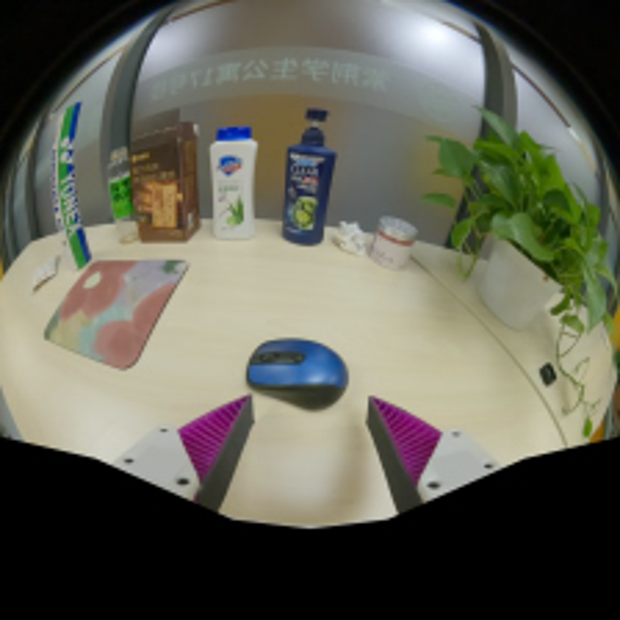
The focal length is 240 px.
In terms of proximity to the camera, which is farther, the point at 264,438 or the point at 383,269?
the point at 383,269

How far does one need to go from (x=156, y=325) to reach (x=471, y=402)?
0.386 meters

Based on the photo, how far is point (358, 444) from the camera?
0.607 feet

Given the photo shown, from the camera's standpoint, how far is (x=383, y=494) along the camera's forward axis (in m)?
0.150

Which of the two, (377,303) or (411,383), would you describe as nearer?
(411,383)

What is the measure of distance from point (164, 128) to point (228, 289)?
11.60 inches

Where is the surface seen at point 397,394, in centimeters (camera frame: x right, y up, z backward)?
(8.8, -8.7, -22.5)

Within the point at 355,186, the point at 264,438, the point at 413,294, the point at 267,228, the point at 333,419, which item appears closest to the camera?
the point at 264,438

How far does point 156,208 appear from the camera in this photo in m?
0.342

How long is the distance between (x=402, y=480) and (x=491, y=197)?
15.13 inches

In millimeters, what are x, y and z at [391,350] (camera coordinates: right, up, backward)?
(94, -47, -268)

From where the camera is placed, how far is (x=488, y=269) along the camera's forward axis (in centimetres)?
34.9

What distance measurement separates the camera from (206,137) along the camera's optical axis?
425mm

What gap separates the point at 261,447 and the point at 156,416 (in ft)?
0.339

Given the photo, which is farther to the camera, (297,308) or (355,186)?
(355,186)

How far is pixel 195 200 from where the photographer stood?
0.385 metres

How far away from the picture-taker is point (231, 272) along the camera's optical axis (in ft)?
1.113

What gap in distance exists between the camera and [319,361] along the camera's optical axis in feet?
0.670

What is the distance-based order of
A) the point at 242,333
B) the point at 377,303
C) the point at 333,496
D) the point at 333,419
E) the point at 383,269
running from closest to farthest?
1. the point at 333,496
2. the point at 333,419
3. the point at 242,333
4. the point at 377,303
5. the point at 383,269

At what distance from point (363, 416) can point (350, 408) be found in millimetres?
15

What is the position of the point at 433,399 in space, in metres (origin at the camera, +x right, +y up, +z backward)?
(0.131, -0.097, -0.222)

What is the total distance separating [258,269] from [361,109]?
420 mm

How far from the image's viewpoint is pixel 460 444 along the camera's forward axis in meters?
0.080
